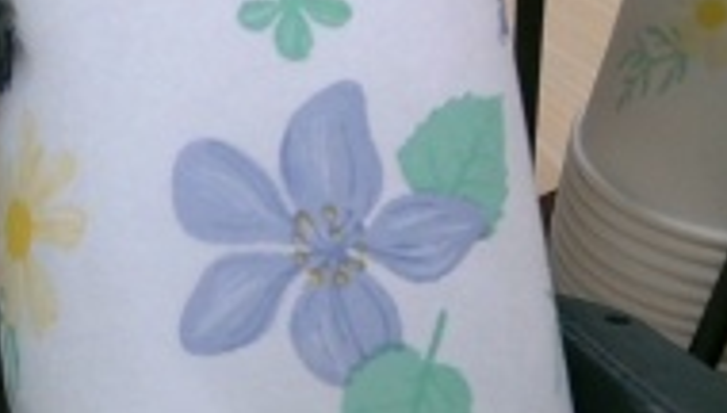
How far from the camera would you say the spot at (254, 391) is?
0.064 metres.
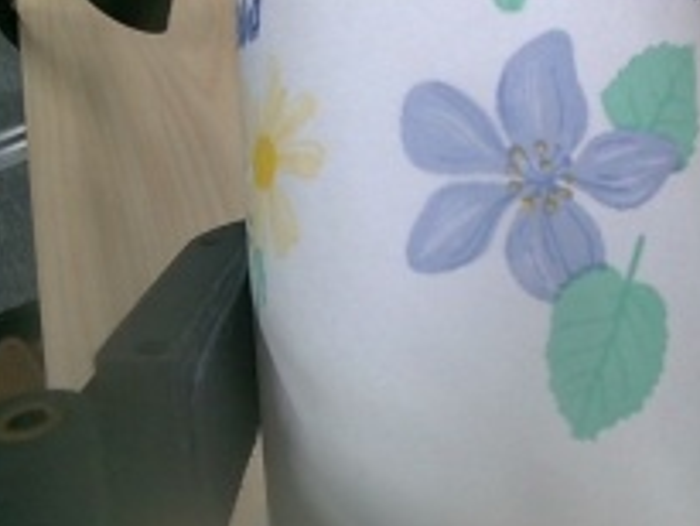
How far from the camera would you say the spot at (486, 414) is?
0.056 metres.
